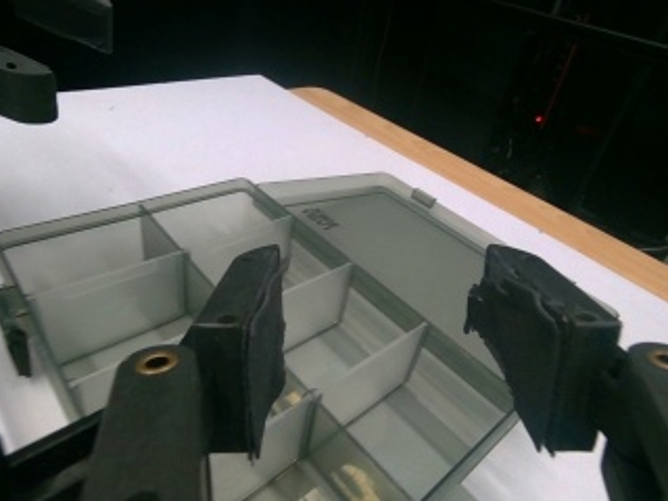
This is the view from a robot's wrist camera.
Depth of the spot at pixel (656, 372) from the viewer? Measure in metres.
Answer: about 0.059 m
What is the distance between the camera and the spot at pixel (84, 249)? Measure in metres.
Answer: about 0.228 m
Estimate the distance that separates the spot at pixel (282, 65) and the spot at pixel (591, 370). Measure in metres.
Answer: about 1.252 m
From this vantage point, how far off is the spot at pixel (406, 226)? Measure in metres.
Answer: about 0.329 m
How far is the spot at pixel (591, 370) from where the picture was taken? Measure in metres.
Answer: about 0.068 m
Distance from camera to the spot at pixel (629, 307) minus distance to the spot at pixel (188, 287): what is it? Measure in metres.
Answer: about 0.077 m
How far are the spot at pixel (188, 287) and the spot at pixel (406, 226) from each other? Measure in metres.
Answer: about 0.169 m
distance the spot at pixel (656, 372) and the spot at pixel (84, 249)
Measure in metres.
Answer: about 0.238 m
